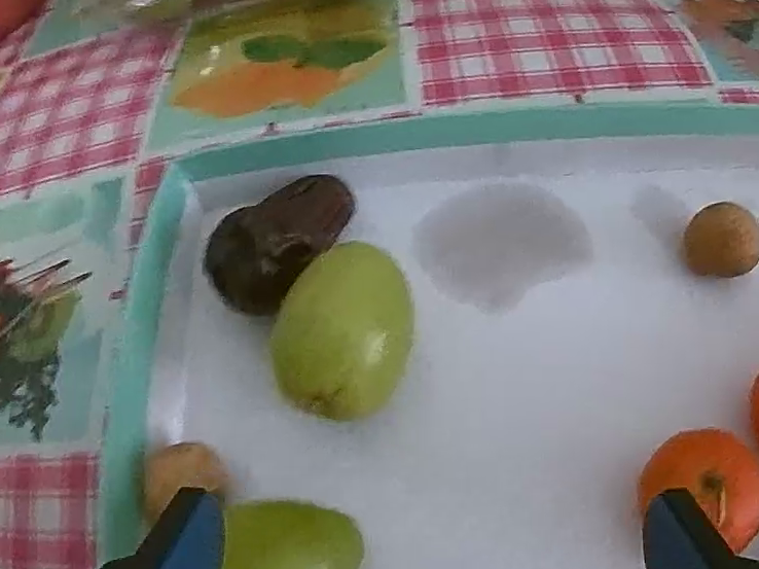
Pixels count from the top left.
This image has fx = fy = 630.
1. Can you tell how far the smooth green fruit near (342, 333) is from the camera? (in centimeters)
About 16.2 centimeters
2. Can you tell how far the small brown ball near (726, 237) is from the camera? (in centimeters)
About 18.2 centimeters
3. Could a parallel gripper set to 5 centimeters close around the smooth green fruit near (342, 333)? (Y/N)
Y
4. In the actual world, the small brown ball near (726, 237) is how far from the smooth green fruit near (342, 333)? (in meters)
About 0.121 meters
